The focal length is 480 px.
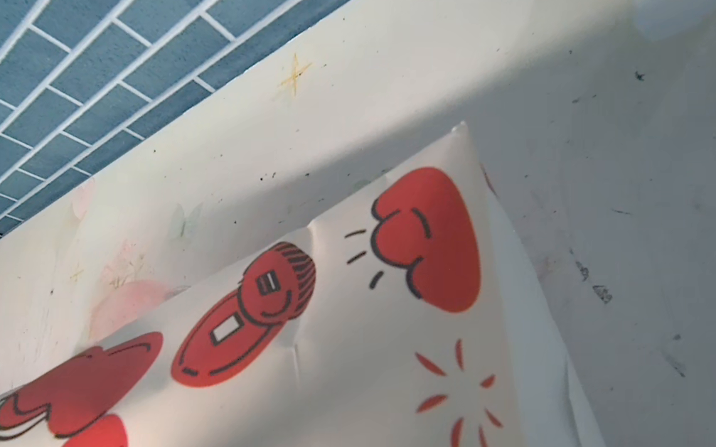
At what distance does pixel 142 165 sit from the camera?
0.491 m

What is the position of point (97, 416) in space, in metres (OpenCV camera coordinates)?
(-0.068, 0.047, 0.113)

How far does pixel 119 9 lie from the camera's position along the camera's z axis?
1.317 ft

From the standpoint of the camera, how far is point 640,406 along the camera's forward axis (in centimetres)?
18.9

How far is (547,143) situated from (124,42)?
0.364 m

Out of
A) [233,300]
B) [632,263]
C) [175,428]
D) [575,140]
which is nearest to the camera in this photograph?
[175,428]

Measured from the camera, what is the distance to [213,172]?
410mm

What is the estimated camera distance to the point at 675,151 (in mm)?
219

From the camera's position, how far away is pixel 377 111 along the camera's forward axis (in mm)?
323

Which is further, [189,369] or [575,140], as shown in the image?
[575,140]

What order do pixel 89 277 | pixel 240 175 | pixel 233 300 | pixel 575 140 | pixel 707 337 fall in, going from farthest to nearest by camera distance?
pixel 89 277 > pixel 240 175 > pixel 575 140 > pixel 707 337 > pixel 233 300

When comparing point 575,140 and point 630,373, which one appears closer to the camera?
point 630,373

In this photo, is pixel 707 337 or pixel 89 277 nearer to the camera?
pixel 707 337

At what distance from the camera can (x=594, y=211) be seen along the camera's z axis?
22.7cm

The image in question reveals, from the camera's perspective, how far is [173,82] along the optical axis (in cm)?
47.7

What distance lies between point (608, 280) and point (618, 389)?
1.67 inches

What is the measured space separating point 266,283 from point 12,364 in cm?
59.7

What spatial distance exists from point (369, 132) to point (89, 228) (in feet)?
1.228

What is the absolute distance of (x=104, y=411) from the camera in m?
0.113

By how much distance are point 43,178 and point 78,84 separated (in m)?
0.218

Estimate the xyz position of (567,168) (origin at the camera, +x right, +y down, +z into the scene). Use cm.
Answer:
(9.5, -2.1, 24.1)

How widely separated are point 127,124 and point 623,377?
1.683ft

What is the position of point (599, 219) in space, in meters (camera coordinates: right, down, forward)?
(0.103, 0.001, 0.225)
